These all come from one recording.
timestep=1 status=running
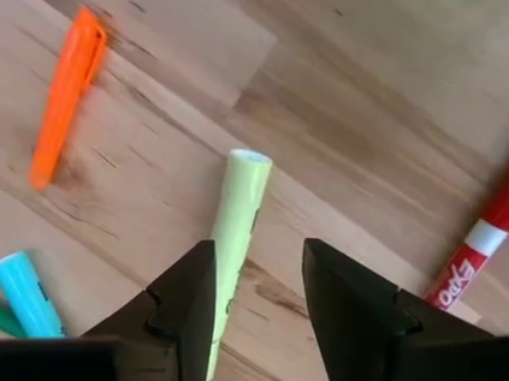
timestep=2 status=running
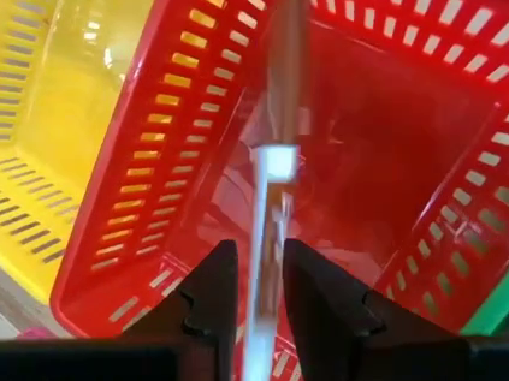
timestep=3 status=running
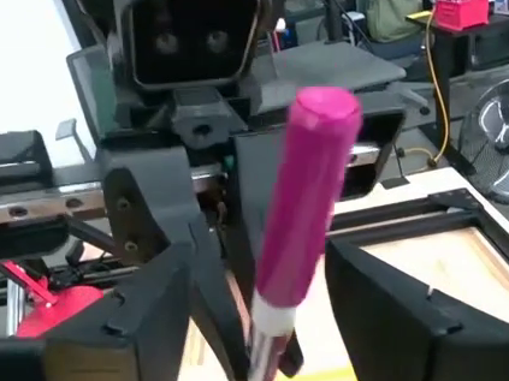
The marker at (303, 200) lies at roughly 0.069 m from the camera.
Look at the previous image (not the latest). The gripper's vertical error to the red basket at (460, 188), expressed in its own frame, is 0.010 m up.
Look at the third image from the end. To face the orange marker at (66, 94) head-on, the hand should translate 0.082 m to the left and 0.034 m up.
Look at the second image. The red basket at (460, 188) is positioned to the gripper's right.
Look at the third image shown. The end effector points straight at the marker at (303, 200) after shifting 0.003 m to the right and 0.029 m up.
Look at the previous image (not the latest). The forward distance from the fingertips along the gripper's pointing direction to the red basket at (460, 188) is 0.026 m.
